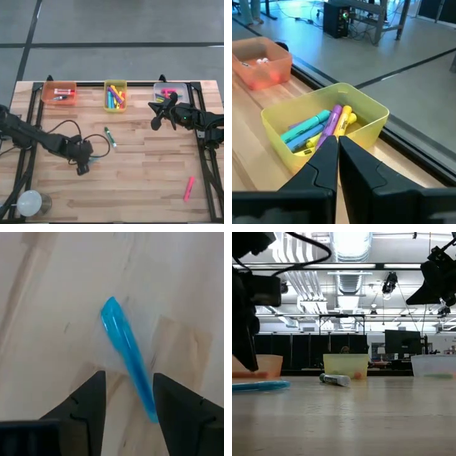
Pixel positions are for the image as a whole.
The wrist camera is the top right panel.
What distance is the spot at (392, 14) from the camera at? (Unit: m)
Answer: 3.721m
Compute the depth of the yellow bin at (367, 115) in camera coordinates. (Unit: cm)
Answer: 40.8cm
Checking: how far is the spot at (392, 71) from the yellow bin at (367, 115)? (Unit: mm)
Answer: 2315mm
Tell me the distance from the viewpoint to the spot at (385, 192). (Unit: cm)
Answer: 5.8cm
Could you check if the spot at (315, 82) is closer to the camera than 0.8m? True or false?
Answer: true
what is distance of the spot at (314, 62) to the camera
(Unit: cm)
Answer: 260.1cm
